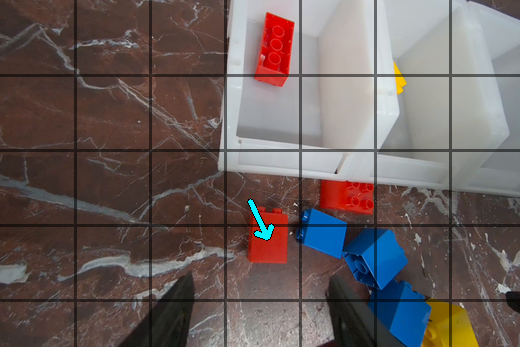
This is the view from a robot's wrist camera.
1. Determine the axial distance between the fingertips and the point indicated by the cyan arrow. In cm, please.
Approx. 7.7cm.
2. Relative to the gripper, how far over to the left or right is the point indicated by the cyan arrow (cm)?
Close to 0.8cm right.
